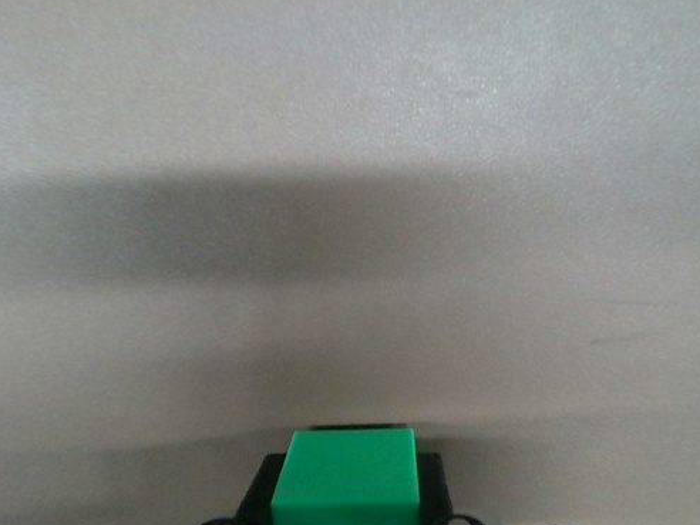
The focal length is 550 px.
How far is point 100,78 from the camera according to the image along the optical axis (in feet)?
0.475

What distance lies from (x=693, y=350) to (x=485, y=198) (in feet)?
0.243

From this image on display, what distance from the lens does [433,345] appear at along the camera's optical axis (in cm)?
15.2

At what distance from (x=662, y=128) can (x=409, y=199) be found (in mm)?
67

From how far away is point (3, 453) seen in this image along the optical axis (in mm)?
169

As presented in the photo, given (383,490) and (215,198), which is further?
(215,198)

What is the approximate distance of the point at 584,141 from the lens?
0.138 m

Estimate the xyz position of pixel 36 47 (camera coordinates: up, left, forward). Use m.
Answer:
(0.054, 0.078, 0.145)

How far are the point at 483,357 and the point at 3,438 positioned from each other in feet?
0.472

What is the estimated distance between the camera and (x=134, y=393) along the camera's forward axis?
0.162m

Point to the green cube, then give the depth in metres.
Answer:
[347, 522], 0.122 metres

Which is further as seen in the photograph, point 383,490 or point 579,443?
point 579,443

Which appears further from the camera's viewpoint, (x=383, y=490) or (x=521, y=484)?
(x=521, y=484)

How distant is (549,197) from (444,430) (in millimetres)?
72

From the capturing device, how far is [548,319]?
14.9cm

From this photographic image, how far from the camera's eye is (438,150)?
142 millimetres

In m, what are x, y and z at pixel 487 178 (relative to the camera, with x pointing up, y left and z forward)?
(0.022, -0.036, 0.142)

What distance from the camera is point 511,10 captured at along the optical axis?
134mm
